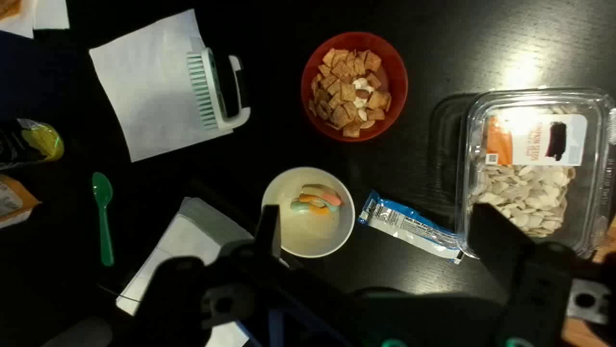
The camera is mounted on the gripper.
brush (x, y): column 211, row 91
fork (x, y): not found
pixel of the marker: no marker in this image
depth to the white bowl (millimeters): 458
3D distance between the point at column 600, row 22 and the napkin located at column 145, row 82 (millimeters): 563
